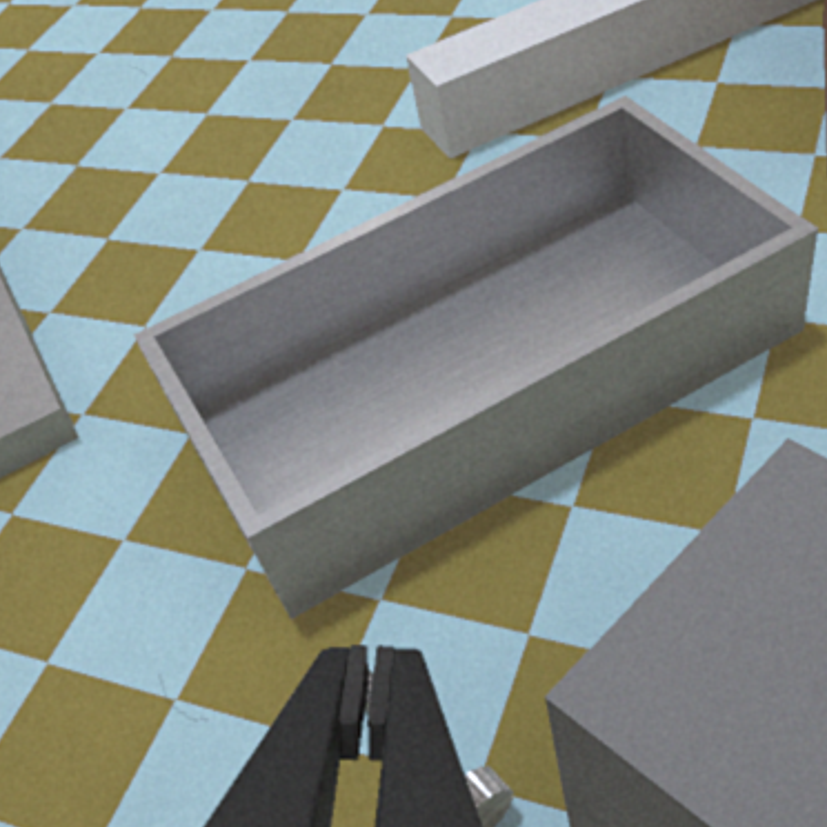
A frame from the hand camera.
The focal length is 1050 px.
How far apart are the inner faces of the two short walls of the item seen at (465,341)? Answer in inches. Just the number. 4.5
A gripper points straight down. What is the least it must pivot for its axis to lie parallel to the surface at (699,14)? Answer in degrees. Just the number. 0
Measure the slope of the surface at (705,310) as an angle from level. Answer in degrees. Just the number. 90
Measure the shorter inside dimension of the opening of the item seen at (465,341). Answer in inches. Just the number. 2.1
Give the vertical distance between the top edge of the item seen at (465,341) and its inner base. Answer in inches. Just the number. 0.9
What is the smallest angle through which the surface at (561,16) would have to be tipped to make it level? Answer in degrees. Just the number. 0
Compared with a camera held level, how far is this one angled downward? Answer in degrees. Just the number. 47
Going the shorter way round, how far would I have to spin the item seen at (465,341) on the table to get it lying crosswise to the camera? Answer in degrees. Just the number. 29
